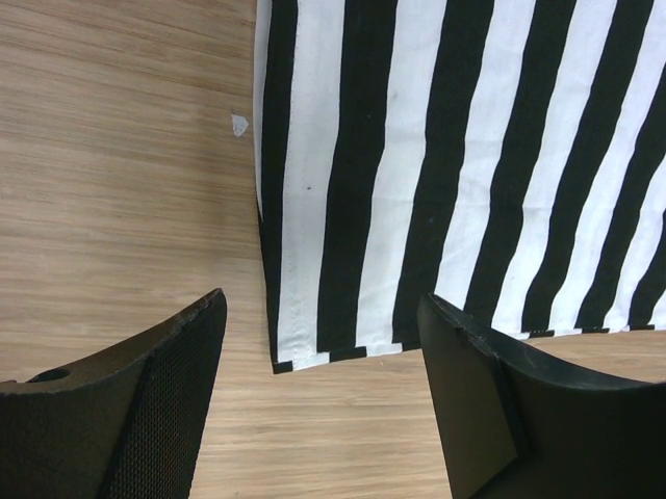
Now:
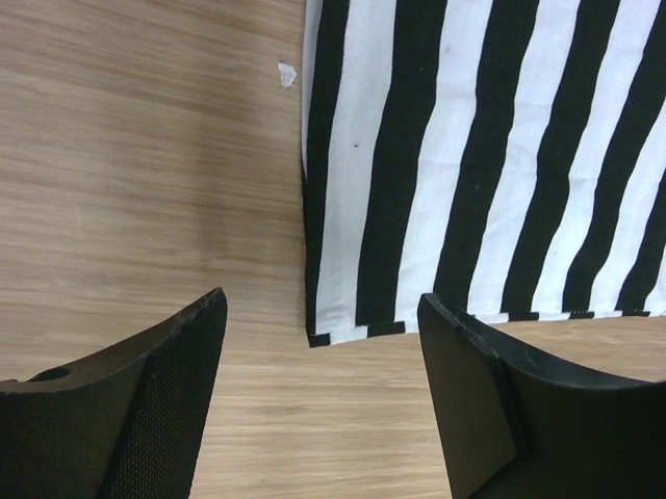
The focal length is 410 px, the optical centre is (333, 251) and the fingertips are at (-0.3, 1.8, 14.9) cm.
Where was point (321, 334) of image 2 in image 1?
[284, 361]
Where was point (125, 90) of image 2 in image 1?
[83, 146]
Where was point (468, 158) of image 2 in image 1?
[421, 194]
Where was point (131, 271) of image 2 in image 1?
[99, 309]
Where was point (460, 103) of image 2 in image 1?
[410, 144]
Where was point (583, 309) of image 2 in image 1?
[542, 328]
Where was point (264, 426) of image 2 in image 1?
[236, 444]
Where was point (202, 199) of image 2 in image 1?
[164, 241]
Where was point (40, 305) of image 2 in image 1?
[13, 343]
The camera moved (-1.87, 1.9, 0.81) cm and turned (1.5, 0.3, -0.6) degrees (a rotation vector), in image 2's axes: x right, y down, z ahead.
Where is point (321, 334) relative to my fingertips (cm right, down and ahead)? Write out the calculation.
In image 1: (284, 361)
Lens distortion: small
Corrected for the turn = (284, 361) rotated by (-1.5, -0.3, 0.6) degrees = (280, 372)
Parallax in x = 280 - 321 = -41 px
Pixels from centre = 280 - 333 = -53 px
Depth = (focal length * move right - pixels from centre * move ahead) / parallax = (410 * (-1.87) - (-53) * 0.81) / (-41) = (-766.7 - (-42.93)) / (-41) = -723.77 / (-41) = 17.7 cm
Right of the camera = (x - centre x) * depth / focal length = (321 - 333) * 17.7 / 410 = -0.5 cm
Down from the camera = (y - centre y) * depth / focal length = (334 - 251) * 17.7 / 410 = 3.6 cm
From the fingertips = (right, down, depth) - fingertips = (-0.5, 3.6, 17.7) - (-0.3, 1.8, 14.9) = (-0.2, 1.8, 2.8) cm
If I closed now, would that point be between the fingertips? no
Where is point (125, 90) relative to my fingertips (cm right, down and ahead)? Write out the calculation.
In image 1: (83, 146)
Lens distortion: small
Corrected for the turn = (83, 146) rotated by (-1.5, -0.3, 0.6) degrees = (83, 154)
Parallax in y = 154 - 90 = 64 px
Pixels from centre = 154 - 251 = -97 px
Depth = (focal length * move down - pixels from centre * move ahead) / parallax = (410 * 1.9 - (-97) * 0.81) / 64 = (779 - (-78.57)) / 64 = 857.57 / 64 = 13.4 cm
Right of the camera = (x - centre x) * depth / focal length = (125 - 333) * 13.4 / 410 = -6.8 cm
Down from the camera = (y - centre y) * depth / focal length = (90 - 251) * 13.4 / 410 = -5.3 cm
From the fingertips = (right, down, depth) - fingertips = (-6.8, -5.3, 13.4) - (-0.3, 1.8, 14.9) = (-6.5, -7.1, -1.5) cm
If I closed now, would that point be between the fingertips? no
